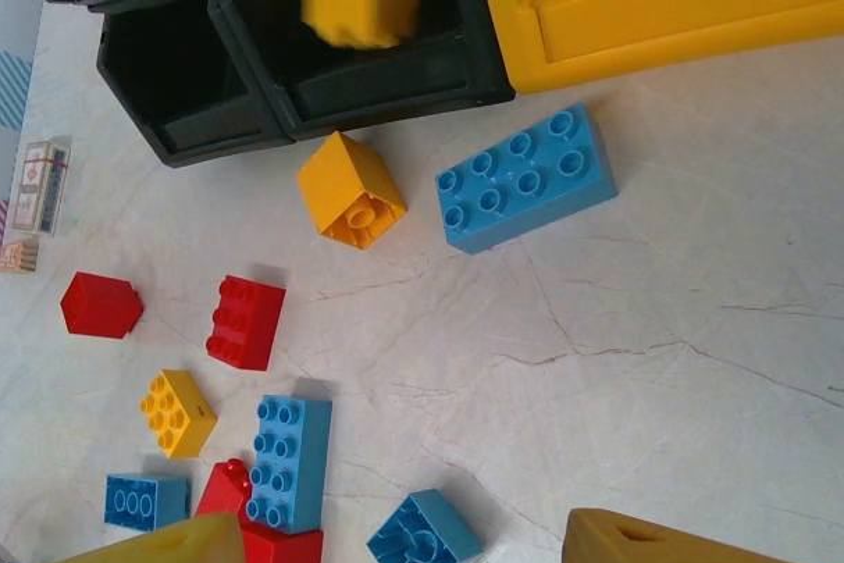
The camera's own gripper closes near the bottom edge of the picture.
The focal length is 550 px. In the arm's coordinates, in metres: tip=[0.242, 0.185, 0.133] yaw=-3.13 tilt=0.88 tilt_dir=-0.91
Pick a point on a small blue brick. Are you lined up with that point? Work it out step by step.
Small blue brick: pixel (424, 545)
Spot straight below the gripper: (609, 491)
Error right in the image ≈ -0.071 m
Error up in the image ≈ -0.023 m
Image right, in the arm's axes = (cos(yaw), sin(yaw)) = (cos(-3.13), sin(-3.13)) = (-1.000, -0.012)
Image up, in the arm's axes = (-sin(yaw), cos(yaw)) = (0.012, -1.000)
Move = error right × image right + error up × image up = -0.071 × (-1.000, -0.012) + (-0.023) × (0.012, -1.000) = (0.071, 0.024) m
Target = tip + move = (0.242, 0.185) + (0.071, 0.024) = (0.313, 0.209) m
Length of the move = √(0.071² + 0.024²) = 0.075 m
Lined up (within 0.02 m)? 0.075 ≥ 0.02, so no
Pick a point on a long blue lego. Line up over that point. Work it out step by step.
Long blue lego: pixel (548, 173)
Spot straight below the gripper: (609, 491)
Error right in the image ≈ -0.006 m
Error up in the image ≈ 0.112 m
Image right, in the arm's axes = (cos(yaw), sin(yaw)) = (cos(-3.13), sin(-3.13)) = (-1.000, -0.012)
Image up, in the arm's axes = (-sin(yaw), cos(yaw)) = (0.012, -1.000)
Move = error right × image right + error up × image up = -0.006 × (-1.000, -0.012) + 0.112 × (0.012, -1.000) = (0.007, -0.112) m
Target = tip + move = (0.242, 0.185) + (0.007, -0.112) = (0.249, 0.073) m
Length of the move = √(0.007² + (-0.112)²) = 0.112 m
Lined up before moving (within 0.02 m)? 0.112 ≥ 0.02, so no
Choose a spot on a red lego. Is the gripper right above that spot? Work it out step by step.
Red lego: pixel (100, 306)
Spot straight below the gripper: (609, 491)
Error right in the image ≈ -0.323 m
Error up in the image ≈ 0.114 m
Image right, in the arm's axes = (cos(yaw), sin(yaw)) = (cos(-3.13), sin(-3.13)) = (-1.000, -0.012)
Image up, in the arm's axes = (-sin(yaw), cos(yaw)) = (0.012, -1.000)
Move = error right × image right + error up × image up = -0.323 × (-1.000, -0.012) + 0.114 × (0.012, -1.000) = (0.324, -0.110) m
Target = tip + move = (0.242, 0.185) + (0.324, -0.110) = (0.566, 0.075) m
Length of the move = √(0.324² + (-0.110)²) = 0.342 m
Lined up (within 0.02 m)? 0.342 ≥ 0.02, so no
